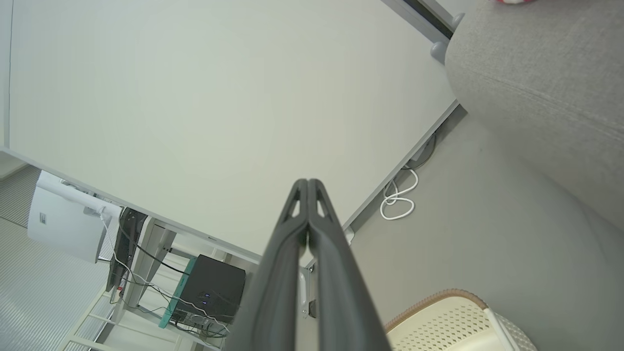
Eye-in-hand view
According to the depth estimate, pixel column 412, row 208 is 0.770 metres from the camera.
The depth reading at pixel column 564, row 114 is 0.193 metres.
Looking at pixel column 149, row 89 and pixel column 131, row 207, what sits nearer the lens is pixel column 149, row 89.
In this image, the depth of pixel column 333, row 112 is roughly 0.711 metres.
